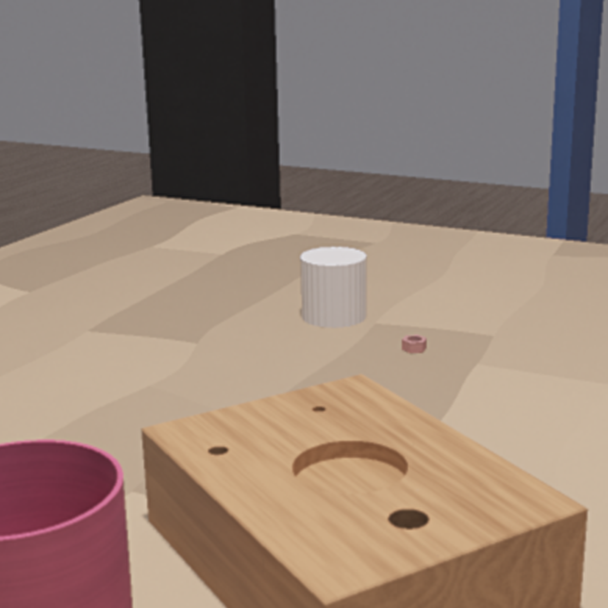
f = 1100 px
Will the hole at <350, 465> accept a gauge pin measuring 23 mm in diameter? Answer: yes
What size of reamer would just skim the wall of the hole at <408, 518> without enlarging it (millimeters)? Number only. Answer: 11
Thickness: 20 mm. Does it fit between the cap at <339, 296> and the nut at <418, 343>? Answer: yes
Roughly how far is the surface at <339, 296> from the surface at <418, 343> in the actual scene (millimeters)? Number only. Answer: 49
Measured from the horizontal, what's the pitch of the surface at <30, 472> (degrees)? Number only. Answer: 90
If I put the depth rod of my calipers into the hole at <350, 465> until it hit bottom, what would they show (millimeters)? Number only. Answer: 6
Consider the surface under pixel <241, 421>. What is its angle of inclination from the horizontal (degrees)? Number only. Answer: 0
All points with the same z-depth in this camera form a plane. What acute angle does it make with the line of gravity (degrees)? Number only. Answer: 19
